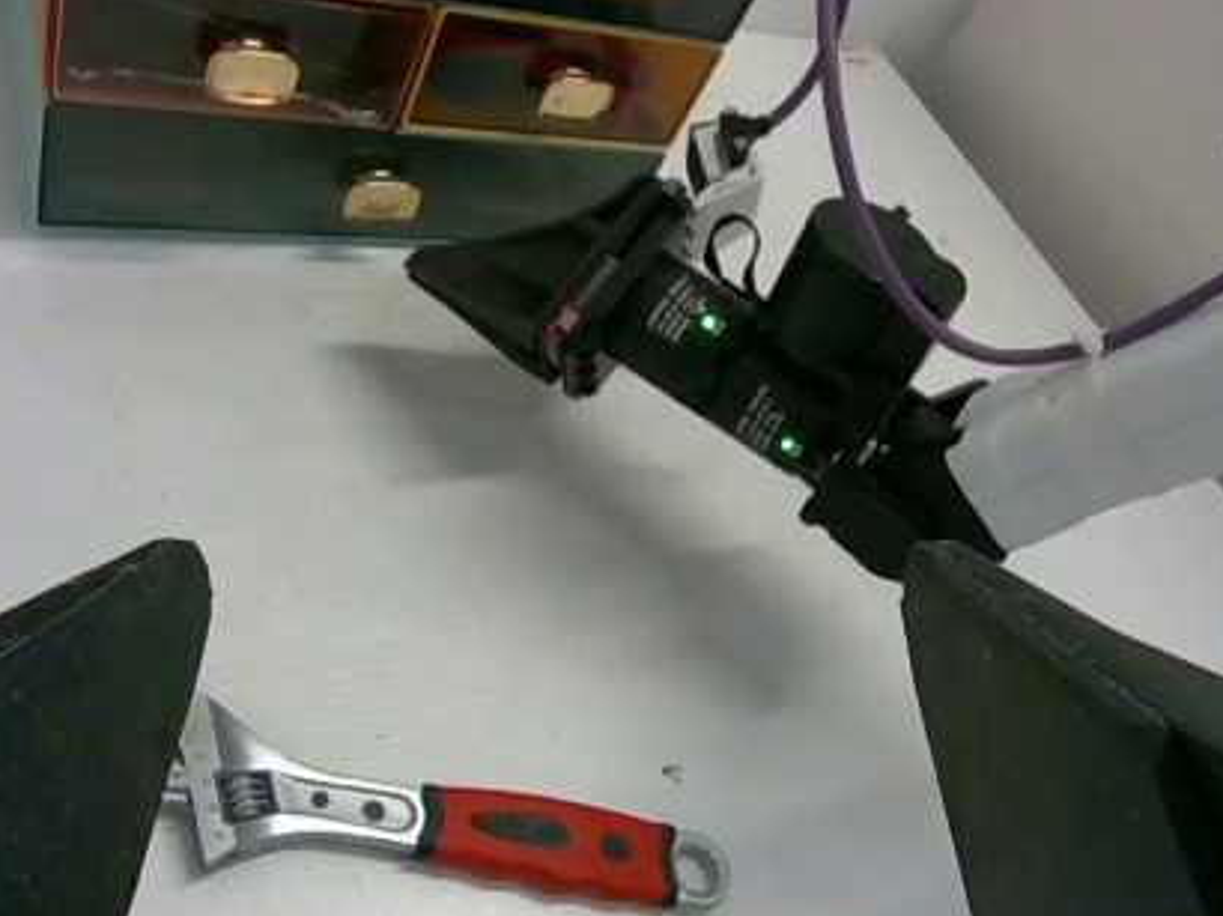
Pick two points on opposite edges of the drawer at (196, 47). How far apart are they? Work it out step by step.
Actual size ≈ 15.4 cm
Endpoints: (53, 30), (412, 74)
Size in pixels = √((412 − 53)² + (74 − 30)²) = 362 px
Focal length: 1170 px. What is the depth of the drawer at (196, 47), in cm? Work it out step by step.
Distance from the camera = focal length × actual size ÷ size in pixels = 1170 × 15.4 ÷ 362 = 49.8 cm
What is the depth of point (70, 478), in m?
0.482
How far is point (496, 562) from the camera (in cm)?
54.0
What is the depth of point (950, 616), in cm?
13.2
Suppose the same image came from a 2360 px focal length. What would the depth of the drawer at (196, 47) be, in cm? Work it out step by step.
Distance from the camera = focal length × actual size ÷ size in pixels = 2360 × 15.4 ÷ 362 = 100.4 cm
